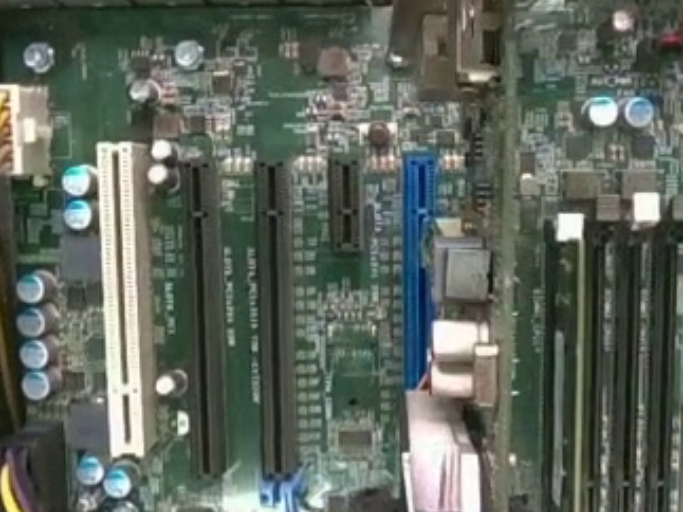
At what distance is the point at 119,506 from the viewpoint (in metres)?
0.245

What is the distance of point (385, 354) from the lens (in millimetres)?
239

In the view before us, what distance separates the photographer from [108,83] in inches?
9.36

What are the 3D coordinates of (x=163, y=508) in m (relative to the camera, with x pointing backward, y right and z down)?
(-0.245, -0.052, 0.074)

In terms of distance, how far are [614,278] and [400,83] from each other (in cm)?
8.1

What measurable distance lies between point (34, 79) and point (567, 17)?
150 millimetres

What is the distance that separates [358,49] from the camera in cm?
23.4

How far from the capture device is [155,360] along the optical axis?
240 mm

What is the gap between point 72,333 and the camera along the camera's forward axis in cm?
24.2

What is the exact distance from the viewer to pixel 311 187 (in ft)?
0.777

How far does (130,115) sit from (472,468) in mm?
155

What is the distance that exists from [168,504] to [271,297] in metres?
0.070

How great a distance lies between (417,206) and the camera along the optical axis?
0.227 meters

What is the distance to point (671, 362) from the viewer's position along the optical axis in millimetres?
231

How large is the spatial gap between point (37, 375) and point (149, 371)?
0.031m

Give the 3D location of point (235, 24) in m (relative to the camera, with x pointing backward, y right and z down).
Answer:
(-0.235, -0.029, -0.064)

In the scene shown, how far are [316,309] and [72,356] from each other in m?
0.071

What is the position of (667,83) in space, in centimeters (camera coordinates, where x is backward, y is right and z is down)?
(-22.9, 9.1, -4.8)
